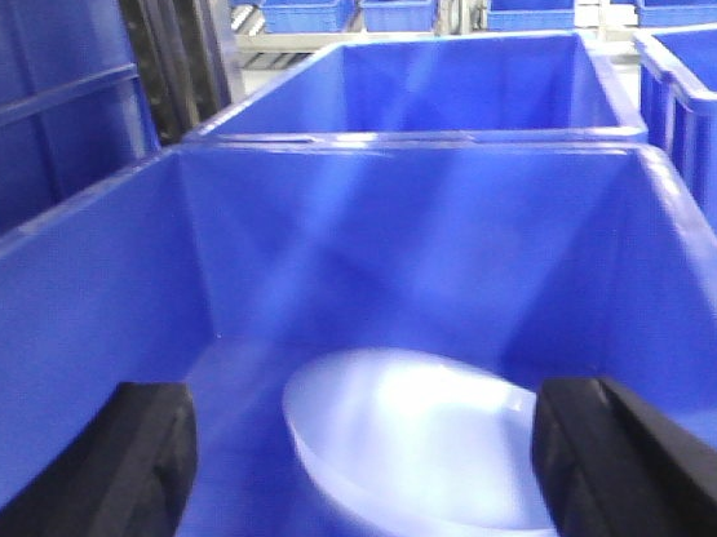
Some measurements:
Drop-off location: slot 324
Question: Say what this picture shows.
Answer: A smooth, rounded white object sits in an open blue bin, with dark gripper fingers at the lower edge of the view.

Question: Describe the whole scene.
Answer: The camera looks into an open blue bin holding a smooth, rounded white object. Two dark, blurry gripper fingers show at the lower left and lower right. More blue bins can be seen behind and to the sides.

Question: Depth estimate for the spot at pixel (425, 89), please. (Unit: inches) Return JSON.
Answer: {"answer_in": 34.4}

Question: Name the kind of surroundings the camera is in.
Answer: Among rows of blue storage bins

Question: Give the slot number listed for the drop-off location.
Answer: The drop-off location is slot 324.

